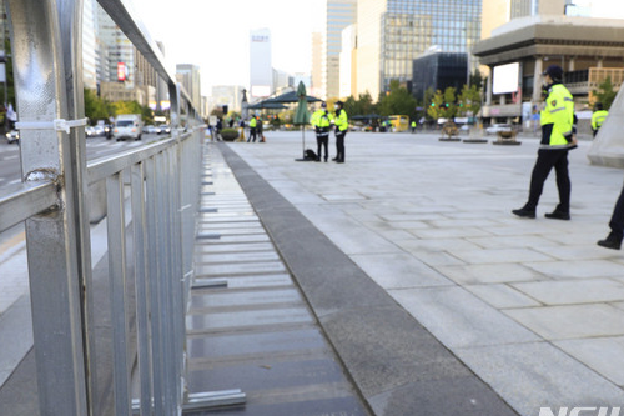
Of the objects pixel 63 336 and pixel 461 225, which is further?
pixel 461 225

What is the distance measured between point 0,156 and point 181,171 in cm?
2564

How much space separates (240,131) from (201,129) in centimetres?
2689

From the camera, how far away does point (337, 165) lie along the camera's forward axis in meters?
15.5

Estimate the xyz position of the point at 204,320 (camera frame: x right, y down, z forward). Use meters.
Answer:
(-0.73, 0.76, 3.76)

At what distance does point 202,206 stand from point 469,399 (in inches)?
248

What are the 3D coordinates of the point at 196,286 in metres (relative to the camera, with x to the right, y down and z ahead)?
(-0.90, 0.61, 4.35)

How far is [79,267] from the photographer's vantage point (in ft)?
3.33

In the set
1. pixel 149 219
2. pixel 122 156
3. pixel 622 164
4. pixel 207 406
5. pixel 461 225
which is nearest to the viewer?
pixel 122 156

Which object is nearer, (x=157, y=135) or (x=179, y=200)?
(x=179, y=200)

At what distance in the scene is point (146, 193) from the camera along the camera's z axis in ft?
6.31

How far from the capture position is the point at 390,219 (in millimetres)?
7030

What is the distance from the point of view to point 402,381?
2695 millimetres

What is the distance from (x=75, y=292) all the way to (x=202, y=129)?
1077 centimetres

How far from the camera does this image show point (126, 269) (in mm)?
1524

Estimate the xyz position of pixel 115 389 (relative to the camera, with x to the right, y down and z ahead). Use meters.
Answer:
(-0.49, 0.45, 1.38)

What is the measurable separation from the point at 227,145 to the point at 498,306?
1062 inches

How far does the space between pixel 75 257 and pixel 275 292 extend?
337cm

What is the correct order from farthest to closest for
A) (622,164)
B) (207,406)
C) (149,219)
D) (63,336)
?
(622,164) → (207,406) → (149,219) → (63,336)

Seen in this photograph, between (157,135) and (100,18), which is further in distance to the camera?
(157,135)

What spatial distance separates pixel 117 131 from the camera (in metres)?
43.3

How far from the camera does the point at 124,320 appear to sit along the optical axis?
4.71 ft

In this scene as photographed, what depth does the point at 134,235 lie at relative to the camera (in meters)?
1.65
